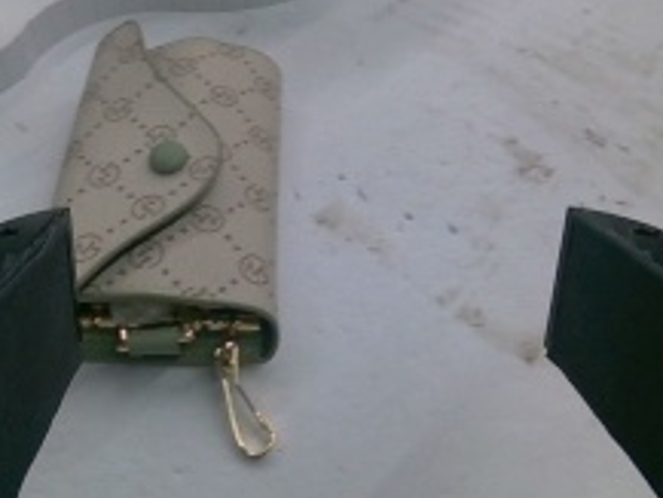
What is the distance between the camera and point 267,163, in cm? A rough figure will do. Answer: 19 cm
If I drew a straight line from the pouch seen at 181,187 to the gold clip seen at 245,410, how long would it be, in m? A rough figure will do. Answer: 0.06 m
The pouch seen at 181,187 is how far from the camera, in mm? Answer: 165 mm
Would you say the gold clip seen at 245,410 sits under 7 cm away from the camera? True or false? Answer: false
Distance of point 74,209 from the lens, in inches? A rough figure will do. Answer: 6 in
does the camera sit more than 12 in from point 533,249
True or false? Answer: false
